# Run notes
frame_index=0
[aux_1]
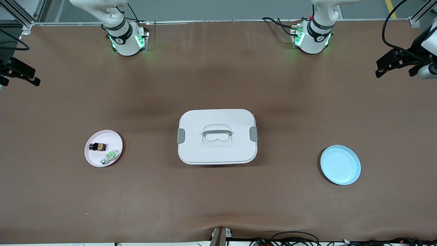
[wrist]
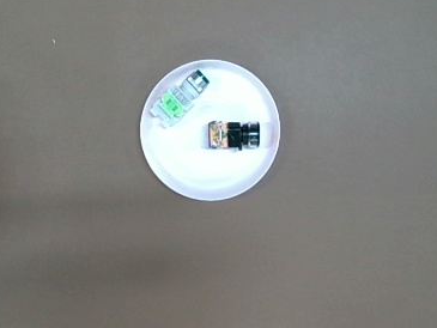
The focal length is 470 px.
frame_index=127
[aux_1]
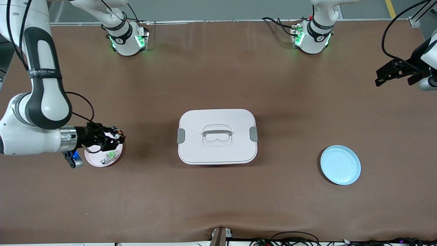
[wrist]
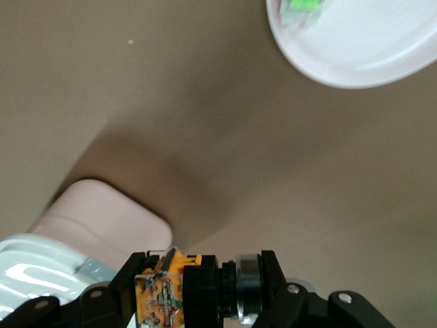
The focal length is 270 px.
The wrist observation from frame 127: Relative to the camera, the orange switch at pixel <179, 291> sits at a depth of 12.9 centimetres.
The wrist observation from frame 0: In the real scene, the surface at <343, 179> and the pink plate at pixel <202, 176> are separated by 19.1 centimetres, point to point.
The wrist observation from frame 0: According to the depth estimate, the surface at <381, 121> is 63.1 centimetres from the camera.
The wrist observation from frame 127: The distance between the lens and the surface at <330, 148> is 33.8 centimetres.
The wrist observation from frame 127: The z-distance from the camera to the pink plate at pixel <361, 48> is 25.8 centimetres.
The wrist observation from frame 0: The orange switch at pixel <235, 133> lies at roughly 61.7 centimetres from the camera.
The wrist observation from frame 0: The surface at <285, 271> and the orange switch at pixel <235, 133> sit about 20.6 centimetres from each other.
